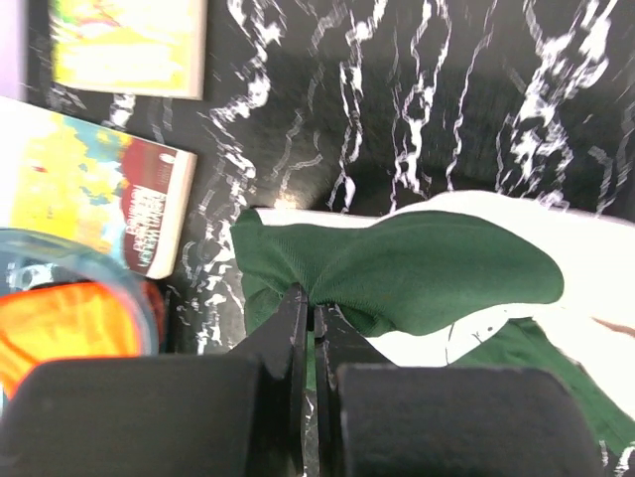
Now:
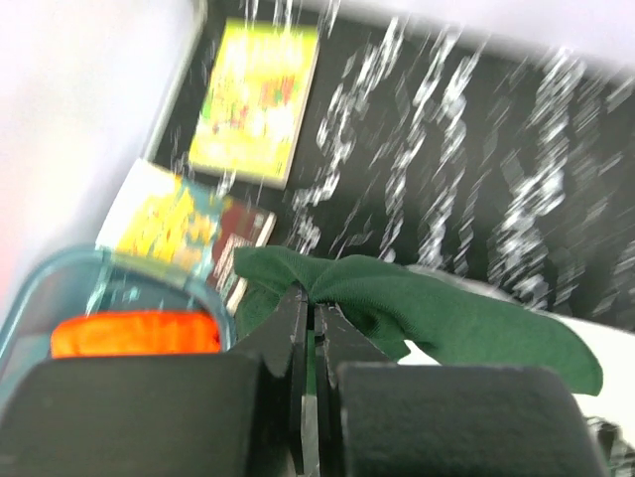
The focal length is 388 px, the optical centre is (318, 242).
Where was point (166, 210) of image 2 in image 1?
[53, 161]
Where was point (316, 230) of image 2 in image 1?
[247, 164]
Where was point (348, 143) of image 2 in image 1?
[272, 26]
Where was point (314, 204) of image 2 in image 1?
[239, 125]
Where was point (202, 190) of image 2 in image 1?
[91, 127]
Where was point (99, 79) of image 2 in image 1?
out of view
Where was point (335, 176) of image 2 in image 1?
[262, 80]
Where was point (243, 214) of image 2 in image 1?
[148, 155]
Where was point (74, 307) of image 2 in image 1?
out of view
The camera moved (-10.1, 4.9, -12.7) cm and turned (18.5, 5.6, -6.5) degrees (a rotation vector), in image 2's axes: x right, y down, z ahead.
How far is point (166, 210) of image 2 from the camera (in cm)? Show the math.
In image 1: (53, 161)
Lens distortion: small
With the camera's turn undone = (53, 161) rotated by (-18.5, -5.6, 6.5) degrees = (6, 253)
Parallax in x = 6 − 166 = -160 px
Pixels from centre = 6 − 318 = -312 px
Depth = (focal length × move right − pixels from centre × move ahead) / parallax = (388 × (-10.1) − (-312) × (-12.7)) / (-160) = (-3918.8 − 3962.4) / (-160) = -7881.2 / (-160) = 49.3 cm
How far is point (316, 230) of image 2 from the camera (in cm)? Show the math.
In image 1: (247, 164)
Lens distortion: small
With the camera's turn undone = (247, 164) rotated by (-18.5, -5.6, 6.5) degrees = (210, 280)
Parallax in x = 210 − 316 = -106 px
Pixels from centre = 210 − 318 = -108 px
Depth = (focal length × move right − pixels from centre × move ahead) / parallax = (388 × (-10.1) − (-108) × (-12.7)) / (-106) = (-3918.8 − 1371.6) / (-106) = -5290.4 / (-106) = 49.9 cm
